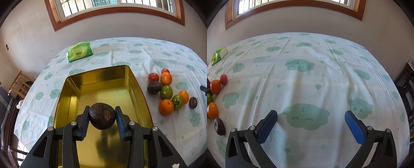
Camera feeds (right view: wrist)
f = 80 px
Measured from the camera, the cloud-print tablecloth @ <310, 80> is 16.5 cm away.
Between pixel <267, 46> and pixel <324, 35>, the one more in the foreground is pixel <267, 46>.
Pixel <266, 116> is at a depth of 8.6 cm.
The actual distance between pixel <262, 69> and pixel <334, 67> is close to 19.1 cm.
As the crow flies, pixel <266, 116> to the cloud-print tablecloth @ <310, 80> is 11.1 cm.
